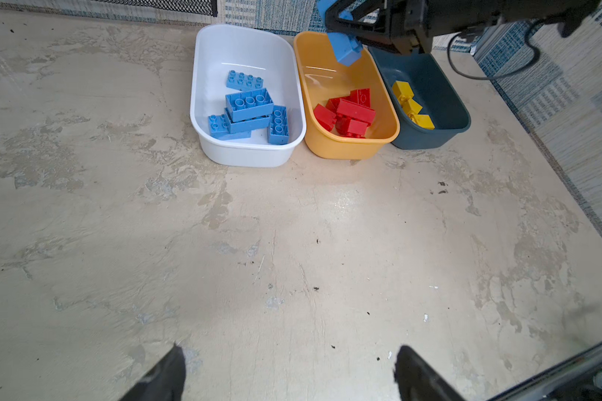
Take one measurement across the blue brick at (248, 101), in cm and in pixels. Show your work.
Actual size ≈ 4.3 cm
Opposite edges: (247, 91), (252, 118)
Size in the image = √((252 − 247)² + (118 − 91)²) = 27 px
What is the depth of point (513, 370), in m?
0.36
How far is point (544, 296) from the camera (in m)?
0.43
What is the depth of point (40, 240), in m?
0.29
